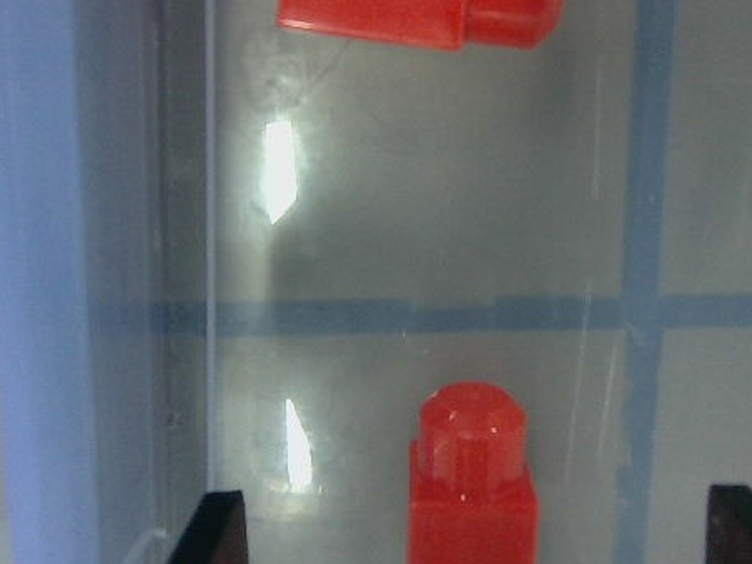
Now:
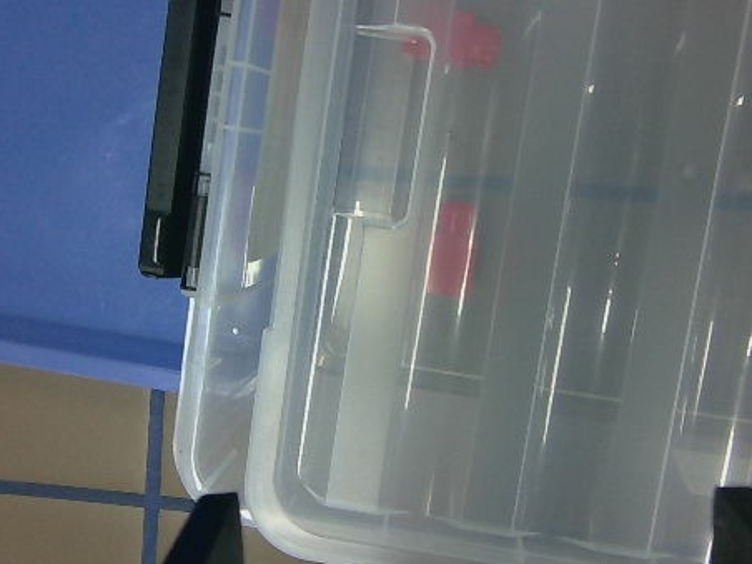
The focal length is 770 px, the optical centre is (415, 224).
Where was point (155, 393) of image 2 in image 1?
out of view
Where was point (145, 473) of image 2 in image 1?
out of view
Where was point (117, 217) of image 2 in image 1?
out of view
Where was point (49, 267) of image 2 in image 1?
out of view
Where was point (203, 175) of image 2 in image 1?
out of view
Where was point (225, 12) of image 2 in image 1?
out of view
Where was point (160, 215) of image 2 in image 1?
out of view
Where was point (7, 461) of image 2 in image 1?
out of view
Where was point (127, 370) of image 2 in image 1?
out of view
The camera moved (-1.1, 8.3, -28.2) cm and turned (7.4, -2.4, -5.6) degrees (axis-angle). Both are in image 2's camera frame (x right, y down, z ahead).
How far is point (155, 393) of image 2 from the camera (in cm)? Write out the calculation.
In image 1: out of view, so can't triangulate
Depth ≈ 52.0 cm
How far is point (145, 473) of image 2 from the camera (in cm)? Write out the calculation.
In image 1: out of view, so can't triangulate
Depth ≈ 52.8 cm
